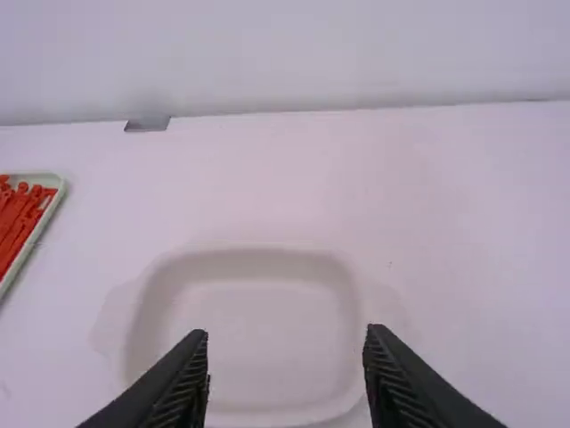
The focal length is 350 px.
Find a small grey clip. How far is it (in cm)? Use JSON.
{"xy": [147, 125], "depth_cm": 52.4}
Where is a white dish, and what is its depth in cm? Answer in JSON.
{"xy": [241, 325], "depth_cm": 30.8}
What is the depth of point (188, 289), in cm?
33.5
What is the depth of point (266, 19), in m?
0.43
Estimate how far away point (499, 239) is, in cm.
35.0
